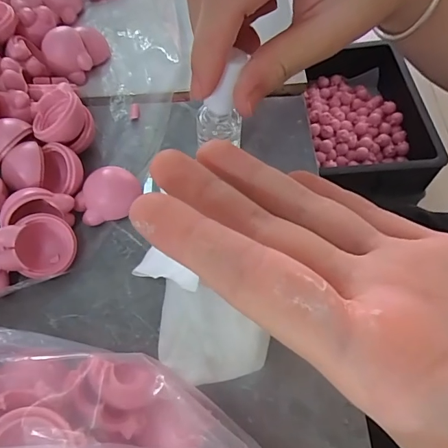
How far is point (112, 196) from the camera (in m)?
0.199
